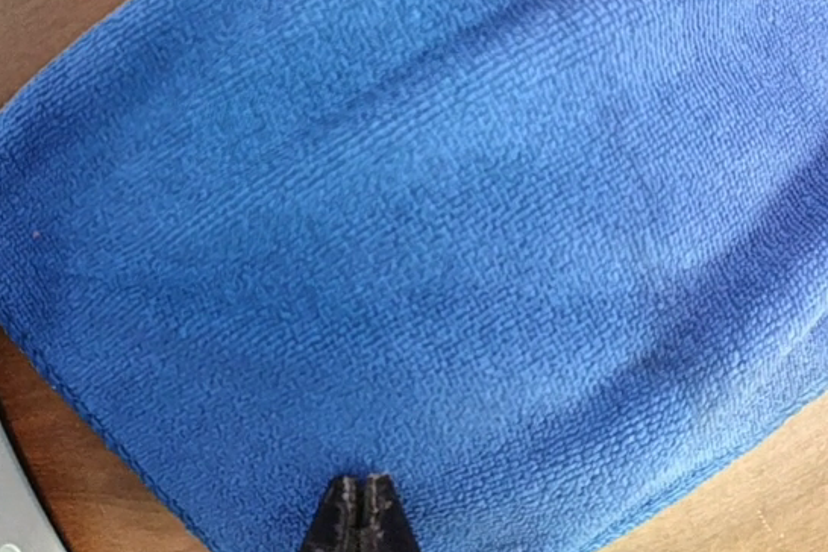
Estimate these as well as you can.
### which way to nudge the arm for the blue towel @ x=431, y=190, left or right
Easy: right.

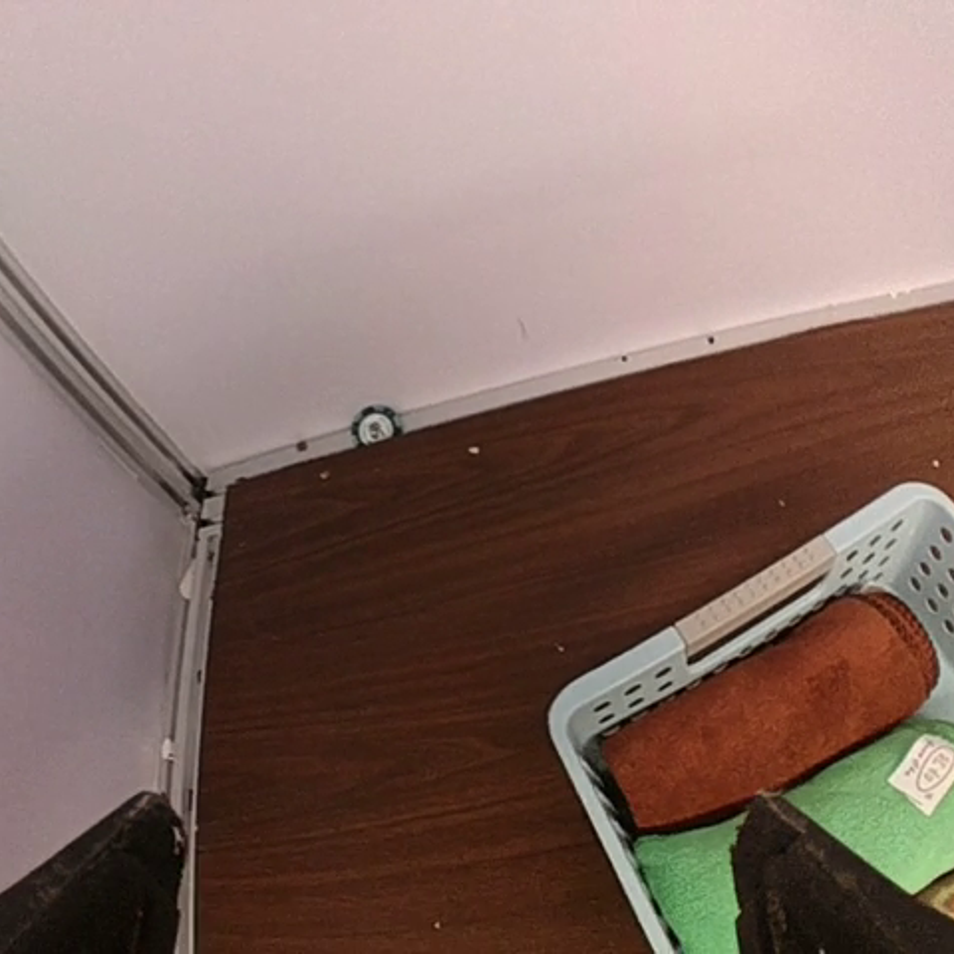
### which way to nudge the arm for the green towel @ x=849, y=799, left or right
Easy: right.

